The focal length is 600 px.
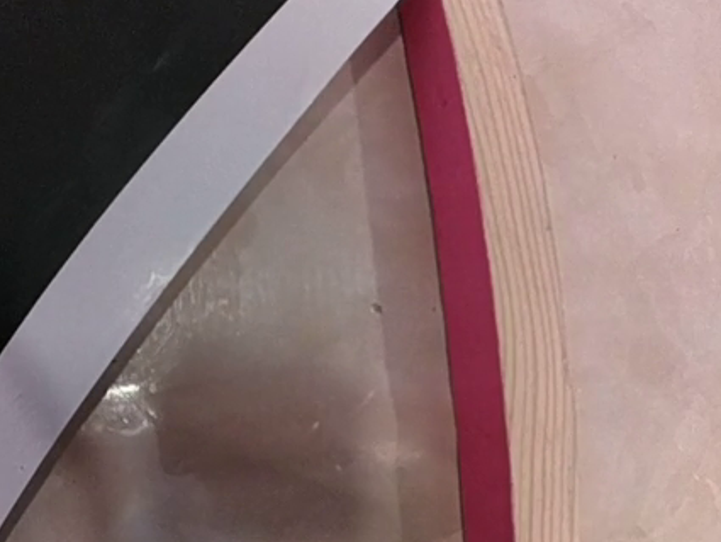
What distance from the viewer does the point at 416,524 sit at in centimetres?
10.6

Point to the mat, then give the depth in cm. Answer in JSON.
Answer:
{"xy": [173, 201], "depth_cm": 9.5}

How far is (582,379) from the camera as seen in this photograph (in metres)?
0.122

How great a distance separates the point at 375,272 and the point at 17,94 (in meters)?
0.074

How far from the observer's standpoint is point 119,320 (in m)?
0.089

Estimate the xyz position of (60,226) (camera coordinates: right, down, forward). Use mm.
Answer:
(-49, -8, 90)

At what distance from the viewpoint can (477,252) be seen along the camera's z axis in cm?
10.1

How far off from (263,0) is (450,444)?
9.0 cm

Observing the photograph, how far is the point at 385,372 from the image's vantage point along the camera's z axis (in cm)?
11.0

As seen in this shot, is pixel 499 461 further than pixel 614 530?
No

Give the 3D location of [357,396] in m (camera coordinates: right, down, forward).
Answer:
(-0.001, 0.023, 0.107)

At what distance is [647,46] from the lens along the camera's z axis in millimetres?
150

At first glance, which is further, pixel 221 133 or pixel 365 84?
pixel 365 84

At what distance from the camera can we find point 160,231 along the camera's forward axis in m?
0.093

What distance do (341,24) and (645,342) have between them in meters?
0.096

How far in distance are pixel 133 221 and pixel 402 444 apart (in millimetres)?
62

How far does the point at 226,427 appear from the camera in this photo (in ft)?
0.326

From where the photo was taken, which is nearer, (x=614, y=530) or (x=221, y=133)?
(x=221, y=133)
